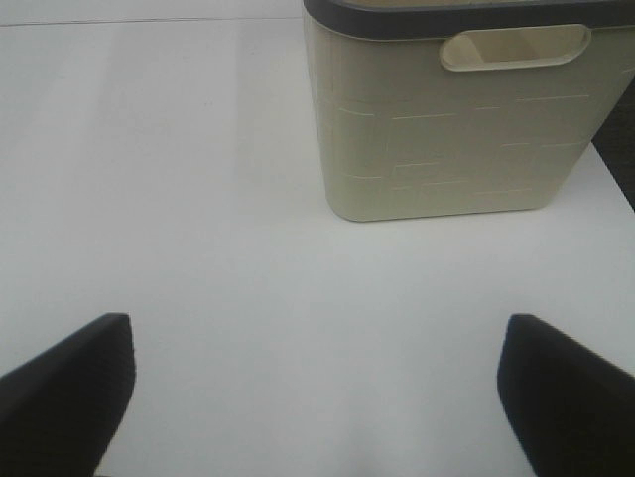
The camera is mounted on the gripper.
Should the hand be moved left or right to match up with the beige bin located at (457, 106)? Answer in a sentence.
With respect to the fingers, the beige bin located at (457, 106) is located on the right.
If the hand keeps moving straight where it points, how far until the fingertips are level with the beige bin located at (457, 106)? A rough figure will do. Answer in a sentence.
To be level with the beige bin located at (457, 106), the gripper must still advance 25 cm.
